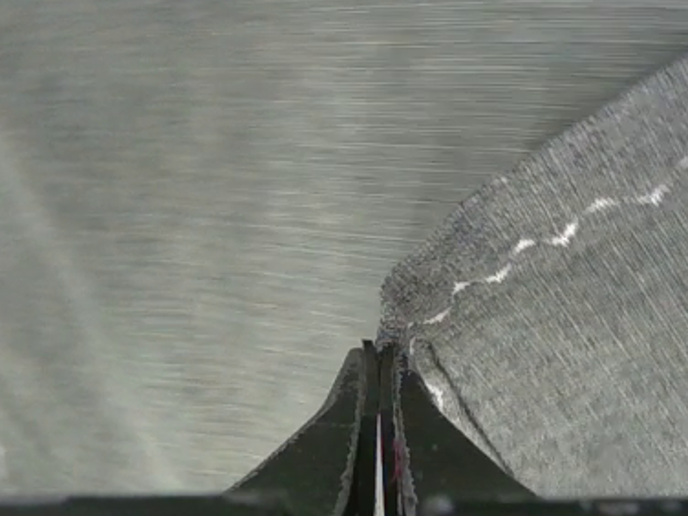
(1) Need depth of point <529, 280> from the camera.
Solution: 17.7 centimeters.
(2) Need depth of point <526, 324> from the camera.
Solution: 18.2 centimeters.
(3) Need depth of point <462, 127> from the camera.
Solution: 17.7 centimeters.
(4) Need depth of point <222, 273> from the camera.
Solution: 23.0 centimeters.
